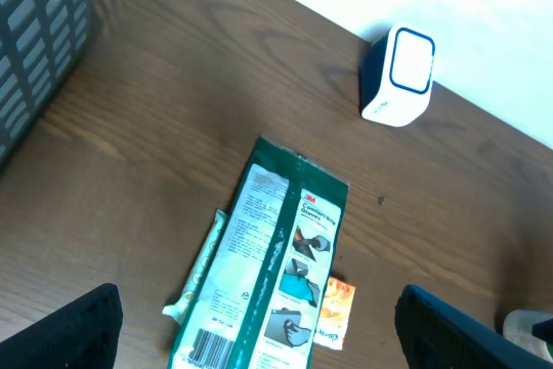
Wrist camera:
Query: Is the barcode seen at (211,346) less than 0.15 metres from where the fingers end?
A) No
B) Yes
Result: A
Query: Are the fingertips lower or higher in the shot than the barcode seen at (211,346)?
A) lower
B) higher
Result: B
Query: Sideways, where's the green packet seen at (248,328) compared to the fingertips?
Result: 0.008 metres left.
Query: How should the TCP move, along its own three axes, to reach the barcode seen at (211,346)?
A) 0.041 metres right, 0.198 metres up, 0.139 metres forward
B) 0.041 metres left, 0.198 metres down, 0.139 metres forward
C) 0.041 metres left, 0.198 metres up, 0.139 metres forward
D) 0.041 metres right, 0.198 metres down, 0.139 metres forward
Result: B
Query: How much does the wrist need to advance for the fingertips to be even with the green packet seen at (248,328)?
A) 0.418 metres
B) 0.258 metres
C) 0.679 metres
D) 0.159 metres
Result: D
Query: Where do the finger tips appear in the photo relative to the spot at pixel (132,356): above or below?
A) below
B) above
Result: B
